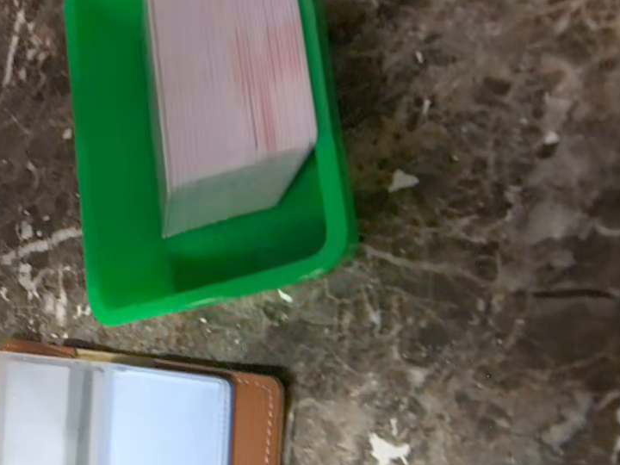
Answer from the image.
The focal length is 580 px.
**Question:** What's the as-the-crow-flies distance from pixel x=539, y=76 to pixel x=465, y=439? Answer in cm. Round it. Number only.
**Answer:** 10

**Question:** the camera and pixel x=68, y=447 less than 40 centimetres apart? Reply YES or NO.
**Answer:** YES.

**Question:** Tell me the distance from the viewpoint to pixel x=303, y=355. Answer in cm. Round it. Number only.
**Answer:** 20

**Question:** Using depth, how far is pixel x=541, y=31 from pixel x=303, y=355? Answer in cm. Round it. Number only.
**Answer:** 11

